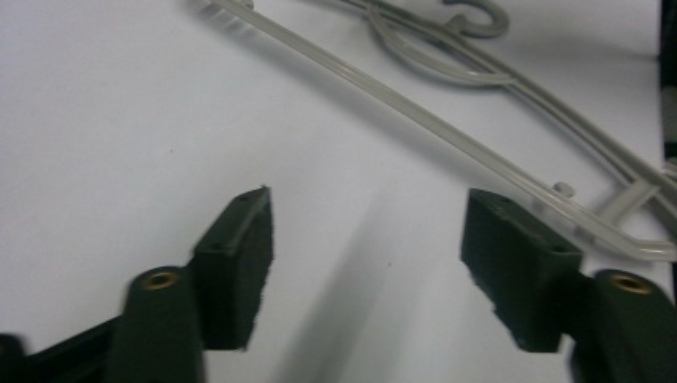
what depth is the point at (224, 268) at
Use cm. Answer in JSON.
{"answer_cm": 6.8}
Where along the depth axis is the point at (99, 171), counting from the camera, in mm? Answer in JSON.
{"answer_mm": 173}
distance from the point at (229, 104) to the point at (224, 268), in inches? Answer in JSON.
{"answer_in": 6.3}
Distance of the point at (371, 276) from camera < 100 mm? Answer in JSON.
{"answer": false}
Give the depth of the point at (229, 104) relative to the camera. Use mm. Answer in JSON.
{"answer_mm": 208}
